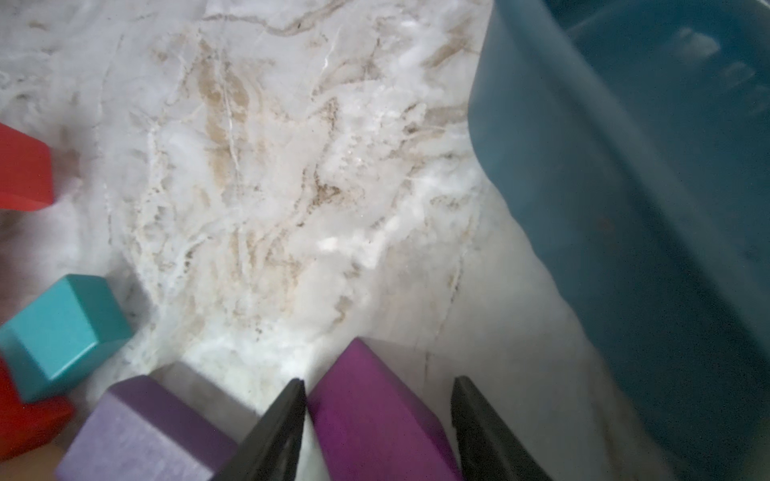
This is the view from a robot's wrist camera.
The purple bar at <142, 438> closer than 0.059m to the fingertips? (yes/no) no
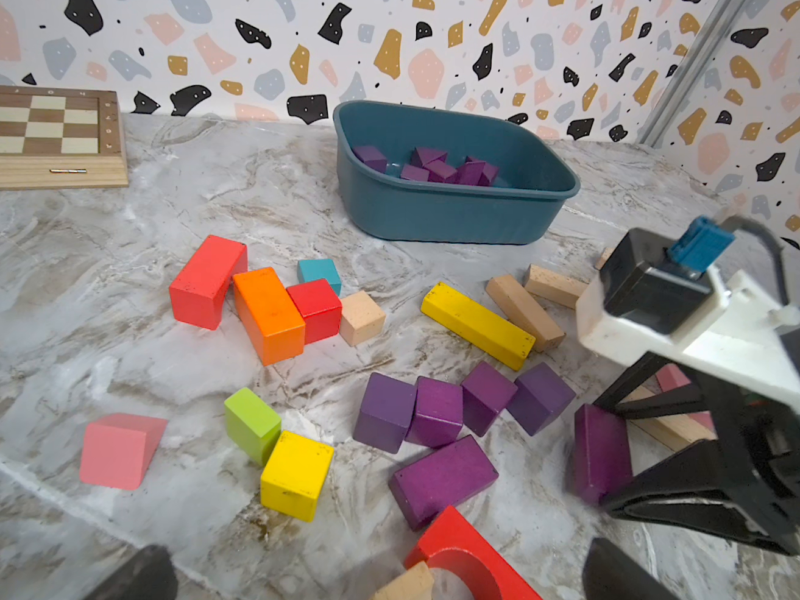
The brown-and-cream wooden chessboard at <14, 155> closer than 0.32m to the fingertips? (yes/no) no
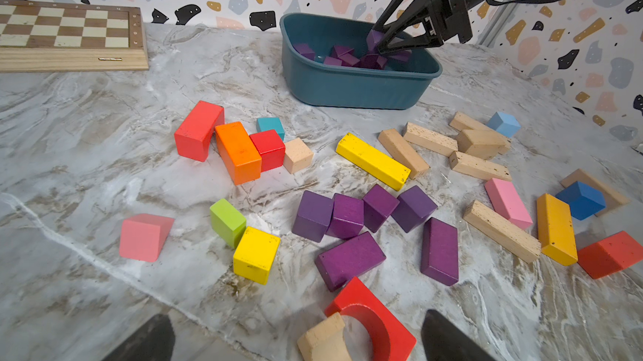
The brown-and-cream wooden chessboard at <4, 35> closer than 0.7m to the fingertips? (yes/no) yes
